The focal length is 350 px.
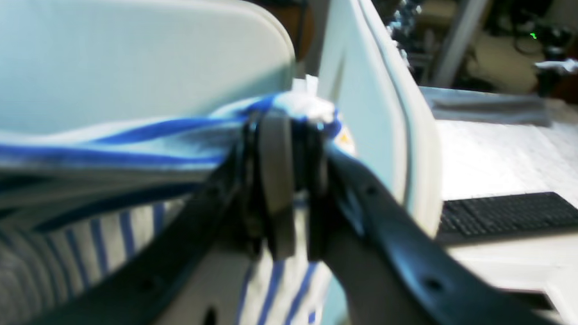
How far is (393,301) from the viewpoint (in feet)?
0.208

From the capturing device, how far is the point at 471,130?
3.828ft

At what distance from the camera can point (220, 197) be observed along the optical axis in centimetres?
8.4

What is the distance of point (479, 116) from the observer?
1241 millimetres

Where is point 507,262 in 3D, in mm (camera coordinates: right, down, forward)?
(459, 211, 727)

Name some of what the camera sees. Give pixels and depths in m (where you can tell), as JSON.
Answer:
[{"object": "t-shirt", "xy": [43, 138]}, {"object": "keyboard", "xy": [514, 214], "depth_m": 0.826}]

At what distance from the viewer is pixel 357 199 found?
0.081 meters

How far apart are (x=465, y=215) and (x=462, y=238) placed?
6.8cm

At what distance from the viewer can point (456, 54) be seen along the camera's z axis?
1.224 meters

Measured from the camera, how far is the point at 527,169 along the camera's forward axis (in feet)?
3.333

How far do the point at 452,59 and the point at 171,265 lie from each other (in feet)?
4.494

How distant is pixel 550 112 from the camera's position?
134.0 centimetres

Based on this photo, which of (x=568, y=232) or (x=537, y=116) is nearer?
(x=568, y=232)

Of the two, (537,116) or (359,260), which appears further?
(537,116)

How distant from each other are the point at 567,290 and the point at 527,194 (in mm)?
265

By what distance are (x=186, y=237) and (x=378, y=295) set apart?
0.132ft

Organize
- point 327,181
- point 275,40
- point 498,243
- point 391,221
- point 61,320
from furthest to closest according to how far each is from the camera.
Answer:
point 498,243
point 275,40
point 327,181
point 391,221
point 61,320

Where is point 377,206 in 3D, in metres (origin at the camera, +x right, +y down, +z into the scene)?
(0.020, 0.010, 0.078)
